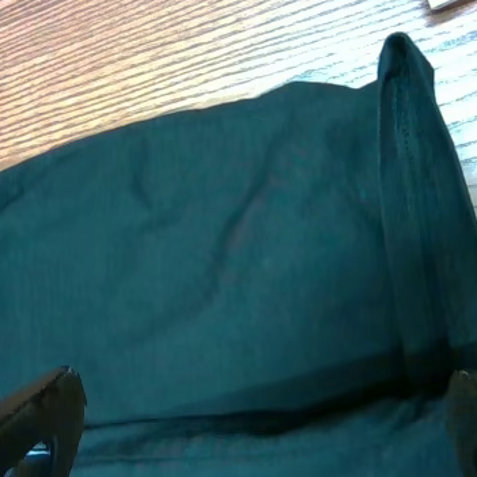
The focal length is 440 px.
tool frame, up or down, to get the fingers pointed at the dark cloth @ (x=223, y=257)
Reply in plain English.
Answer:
You'd move down.
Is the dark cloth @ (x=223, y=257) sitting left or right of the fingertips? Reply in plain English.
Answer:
Hmm, left.
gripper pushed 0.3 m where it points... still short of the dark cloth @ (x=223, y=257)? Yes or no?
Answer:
no
